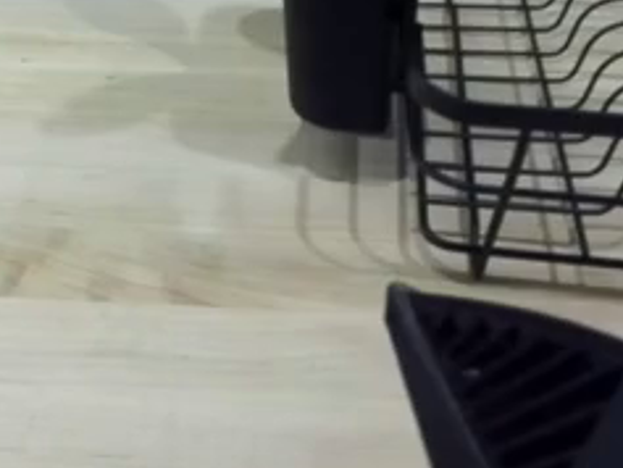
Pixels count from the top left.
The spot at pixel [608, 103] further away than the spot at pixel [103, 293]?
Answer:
Yep
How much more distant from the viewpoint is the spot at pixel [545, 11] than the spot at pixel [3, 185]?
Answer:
18.0 cm
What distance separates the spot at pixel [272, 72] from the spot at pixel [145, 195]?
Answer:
13.1 cm
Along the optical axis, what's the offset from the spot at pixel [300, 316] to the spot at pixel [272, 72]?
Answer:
14.3 cm
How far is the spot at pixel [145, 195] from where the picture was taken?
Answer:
45.3 cm
